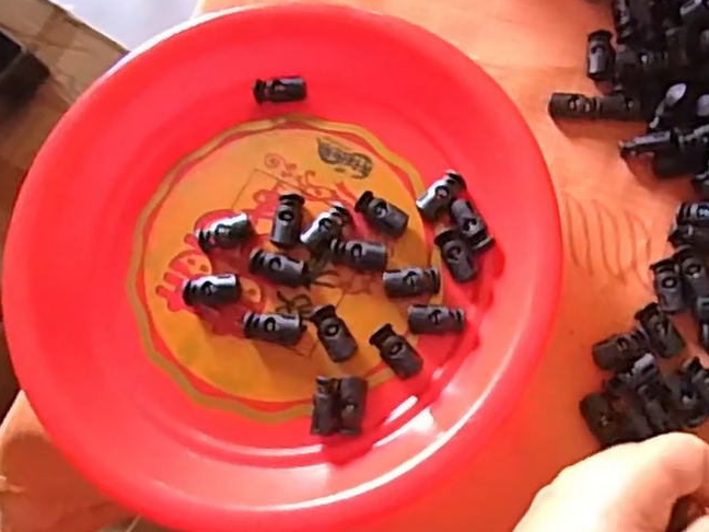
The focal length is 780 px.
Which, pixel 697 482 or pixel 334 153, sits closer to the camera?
pixel 697 482

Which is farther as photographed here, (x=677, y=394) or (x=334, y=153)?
(x=334, y=153)

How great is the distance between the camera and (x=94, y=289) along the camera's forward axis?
0.40 m

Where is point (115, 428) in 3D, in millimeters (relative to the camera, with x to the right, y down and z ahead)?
(-108, 74, 366)

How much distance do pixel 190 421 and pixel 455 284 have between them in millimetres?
141

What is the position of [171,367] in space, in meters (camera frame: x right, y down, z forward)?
(-0.089, 0.049, 0.391)

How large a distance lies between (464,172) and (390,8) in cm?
12.1

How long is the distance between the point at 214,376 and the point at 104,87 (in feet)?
0.52

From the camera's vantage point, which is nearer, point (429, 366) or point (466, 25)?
point (429, 366)

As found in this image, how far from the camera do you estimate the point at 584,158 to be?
0.40 meters

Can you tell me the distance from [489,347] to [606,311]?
68mm

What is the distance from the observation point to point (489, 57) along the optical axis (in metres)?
0.43

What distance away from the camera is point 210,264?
0.40 metres

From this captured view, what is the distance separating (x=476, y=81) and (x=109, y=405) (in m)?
0.23

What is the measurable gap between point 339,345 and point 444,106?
0.13 metres

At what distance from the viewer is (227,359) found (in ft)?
1.27

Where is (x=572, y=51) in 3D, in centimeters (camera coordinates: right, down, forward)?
(12.2, -11.9, 42.6)

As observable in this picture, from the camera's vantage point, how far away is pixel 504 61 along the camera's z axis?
0.43 metres

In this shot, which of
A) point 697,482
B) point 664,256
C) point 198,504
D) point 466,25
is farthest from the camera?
point 466,25

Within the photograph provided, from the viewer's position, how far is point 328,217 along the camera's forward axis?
38.9cm

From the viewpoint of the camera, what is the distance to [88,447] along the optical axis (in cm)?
35.5

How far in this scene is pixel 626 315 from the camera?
37.8cm

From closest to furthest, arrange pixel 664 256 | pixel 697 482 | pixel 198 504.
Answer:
pixel 697 482 < pixel 198 504 < pixel 664 256
